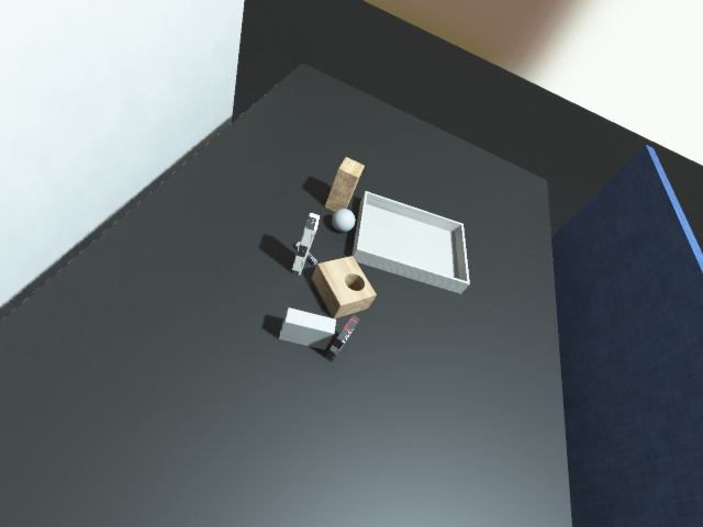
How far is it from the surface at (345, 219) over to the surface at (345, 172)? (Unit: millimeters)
75
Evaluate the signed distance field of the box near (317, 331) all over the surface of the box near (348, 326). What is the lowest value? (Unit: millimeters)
6
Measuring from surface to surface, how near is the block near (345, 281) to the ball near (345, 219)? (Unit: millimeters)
72
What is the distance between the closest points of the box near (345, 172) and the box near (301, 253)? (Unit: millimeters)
135
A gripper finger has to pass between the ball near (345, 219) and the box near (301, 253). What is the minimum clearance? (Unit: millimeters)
86
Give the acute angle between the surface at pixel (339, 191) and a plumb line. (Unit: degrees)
0
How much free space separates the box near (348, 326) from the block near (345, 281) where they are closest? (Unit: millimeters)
26
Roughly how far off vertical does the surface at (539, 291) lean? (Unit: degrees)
90
